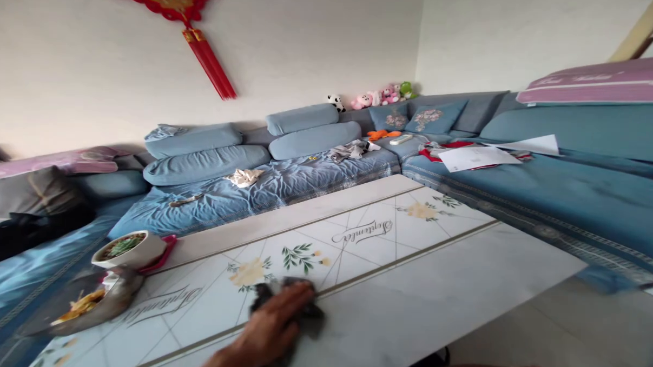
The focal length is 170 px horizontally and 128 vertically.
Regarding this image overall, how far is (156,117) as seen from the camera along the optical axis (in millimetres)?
1300

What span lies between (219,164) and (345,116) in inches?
49.15

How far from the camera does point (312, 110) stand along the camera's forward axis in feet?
4.52

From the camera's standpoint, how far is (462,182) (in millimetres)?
900

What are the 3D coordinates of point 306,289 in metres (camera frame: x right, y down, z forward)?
(-0.049, 0.339, 0.425)

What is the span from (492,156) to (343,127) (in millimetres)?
1076

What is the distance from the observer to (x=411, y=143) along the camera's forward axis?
129.1 centimetres

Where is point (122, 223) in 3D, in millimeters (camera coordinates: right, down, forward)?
(-1203, 311, 1003)

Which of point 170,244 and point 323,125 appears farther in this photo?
point 323,125

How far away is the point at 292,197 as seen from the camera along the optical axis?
1083mm

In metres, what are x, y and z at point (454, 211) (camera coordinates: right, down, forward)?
(0.440, 0.125, 0.588)

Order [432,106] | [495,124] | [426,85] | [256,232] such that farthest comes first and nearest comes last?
[426,85]
[432,106]
[495,124]
[256,232]

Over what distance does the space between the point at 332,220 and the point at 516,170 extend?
946mm

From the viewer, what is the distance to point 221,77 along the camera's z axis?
47.73 inches

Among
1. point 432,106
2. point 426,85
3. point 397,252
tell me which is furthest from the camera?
point 426,85

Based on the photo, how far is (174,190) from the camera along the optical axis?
1324mm

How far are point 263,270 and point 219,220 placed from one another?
71.7 centimetres

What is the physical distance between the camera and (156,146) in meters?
1.27

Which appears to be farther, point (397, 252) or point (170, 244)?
point (170, 244)

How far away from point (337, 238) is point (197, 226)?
0.95 meters

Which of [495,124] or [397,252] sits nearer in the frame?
[397,252]

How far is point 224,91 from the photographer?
127.7 centimetres

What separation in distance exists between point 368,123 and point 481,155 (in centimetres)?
104.3
